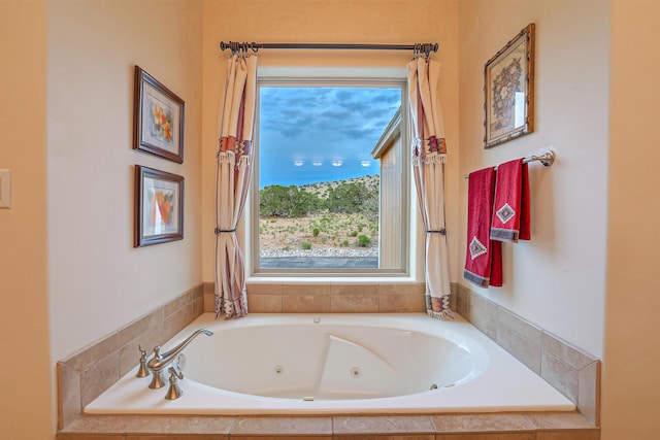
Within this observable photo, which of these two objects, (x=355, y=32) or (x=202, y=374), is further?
(x=355, y=32)

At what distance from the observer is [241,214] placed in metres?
2.04

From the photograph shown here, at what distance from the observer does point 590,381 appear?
104 cm

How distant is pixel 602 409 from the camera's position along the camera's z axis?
1.02 m

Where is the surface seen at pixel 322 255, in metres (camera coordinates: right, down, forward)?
(-0.06, 0.28, 2.38)

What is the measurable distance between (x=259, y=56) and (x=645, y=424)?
2638 millimetres

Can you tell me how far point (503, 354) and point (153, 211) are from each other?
6.15 feet

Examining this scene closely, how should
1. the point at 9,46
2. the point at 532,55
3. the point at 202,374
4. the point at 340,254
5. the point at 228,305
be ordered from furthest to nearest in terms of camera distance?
the point at 340,254, the point at 228,305, the point at 202,374, the point at 532,55, the point at 9,46

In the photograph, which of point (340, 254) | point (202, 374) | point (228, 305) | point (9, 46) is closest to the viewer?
point (9, 46)

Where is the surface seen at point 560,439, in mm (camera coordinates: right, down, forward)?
(775, 738, 1013)

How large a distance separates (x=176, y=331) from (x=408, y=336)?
4.52 ft

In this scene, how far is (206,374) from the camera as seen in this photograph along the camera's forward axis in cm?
166

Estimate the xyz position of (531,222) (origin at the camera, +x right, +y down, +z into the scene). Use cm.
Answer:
(90, 1, 134)

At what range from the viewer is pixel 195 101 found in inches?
78.0

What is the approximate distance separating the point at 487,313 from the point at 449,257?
475 mm

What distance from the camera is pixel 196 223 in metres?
2.02

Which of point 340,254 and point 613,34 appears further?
point 340,254

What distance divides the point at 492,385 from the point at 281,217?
171 cm

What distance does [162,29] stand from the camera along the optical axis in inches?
62.4

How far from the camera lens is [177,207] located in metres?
1.73

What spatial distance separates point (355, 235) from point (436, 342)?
0.96 meters

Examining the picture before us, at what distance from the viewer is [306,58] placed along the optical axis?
2.10 meters
